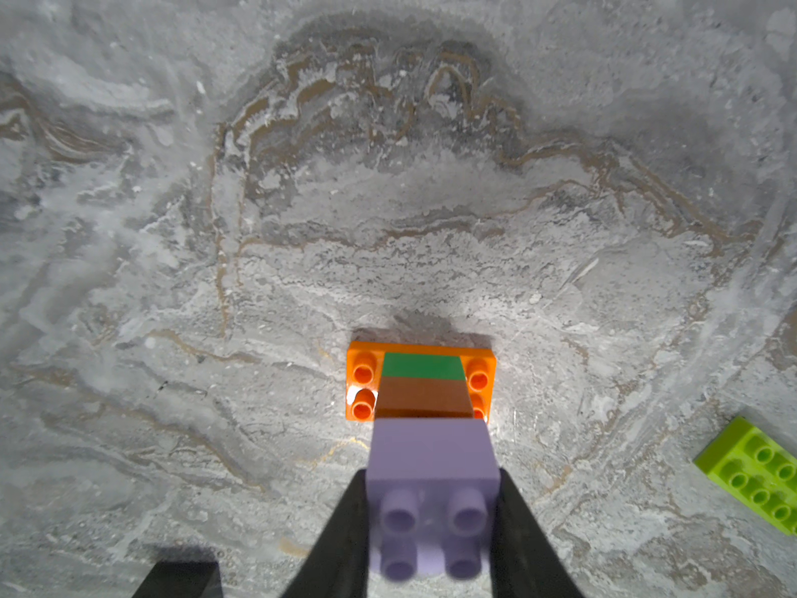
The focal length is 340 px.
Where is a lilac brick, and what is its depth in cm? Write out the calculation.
Location: (434, 470)
Edge pixels: (369, 499), (496, 498)
Size in the image = √((496 − 369)² + (499 − 498)²) = 127 px
Actual size ≈ 2.9 cm
Distance = focal length × actual size / size in the image = 340 × 2.9 / 127 = 7.8 cm
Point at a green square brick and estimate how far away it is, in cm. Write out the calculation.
Location: (746, 463)
Edge pixels: (747, 506), (788, 454)
Size in the image = √((788 − 747)² + (506 − 454)²) = 66 px
Actual size ≈ 3.0 cm
Distance = focal length × actual size / size in the image = 340 × 3.0 / 66 = 15.5 cm
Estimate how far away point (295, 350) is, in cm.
14.9
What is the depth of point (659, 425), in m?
0.17
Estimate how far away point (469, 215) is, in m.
0.14
